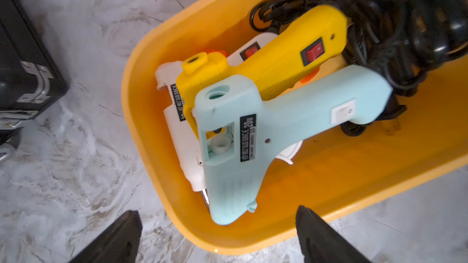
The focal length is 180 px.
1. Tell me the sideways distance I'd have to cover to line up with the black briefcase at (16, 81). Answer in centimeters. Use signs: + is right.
-17.7
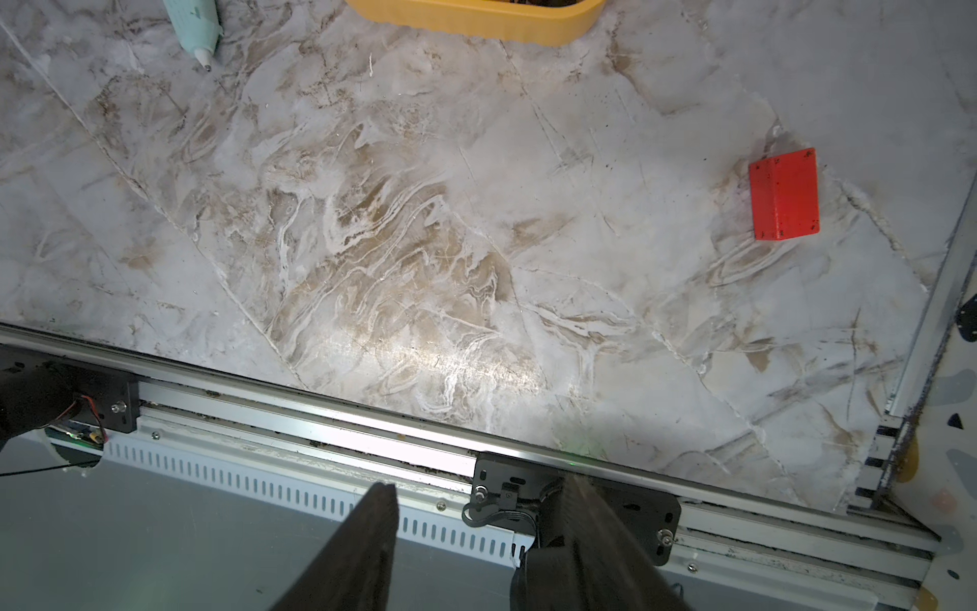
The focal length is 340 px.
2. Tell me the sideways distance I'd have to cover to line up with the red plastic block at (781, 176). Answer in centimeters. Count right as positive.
21.8
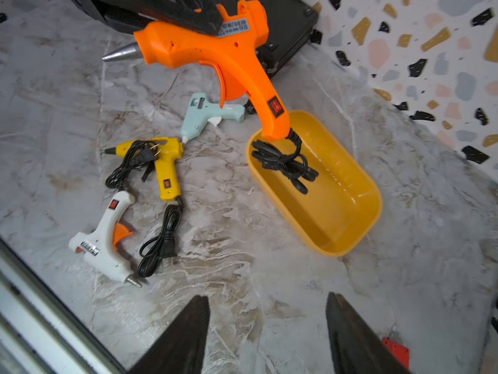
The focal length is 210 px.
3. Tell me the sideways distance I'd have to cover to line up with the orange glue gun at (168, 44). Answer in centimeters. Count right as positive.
-7.5
